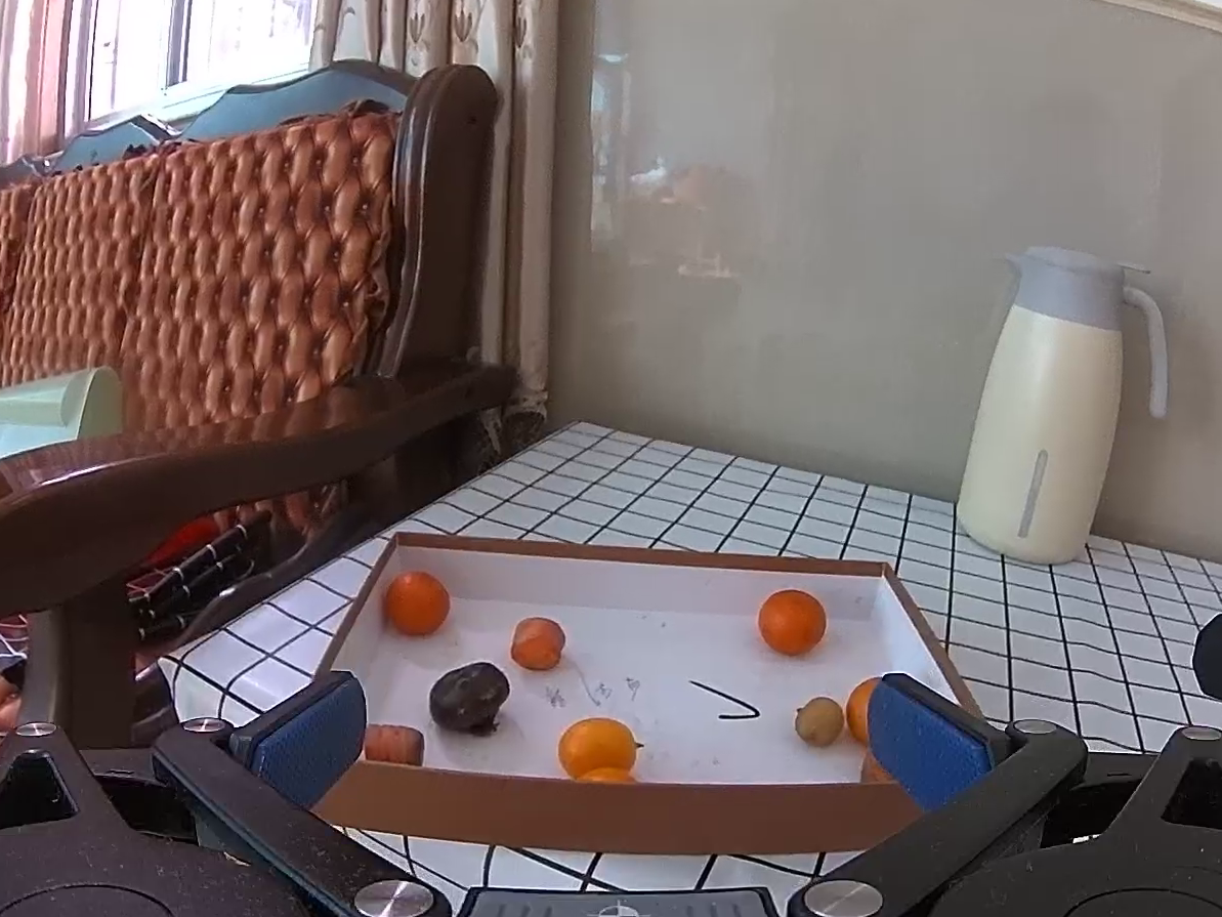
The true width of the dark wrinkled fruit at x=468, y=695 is 4.0 centimetres.
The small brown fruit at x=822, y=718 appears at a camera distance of 38.0 centimetres.
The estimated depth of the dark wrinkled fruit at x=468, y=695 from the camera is 36.7 centimetres.
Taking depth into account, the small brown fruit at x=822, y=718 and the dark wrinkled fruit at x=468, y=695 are 18.2 centimetres apart.
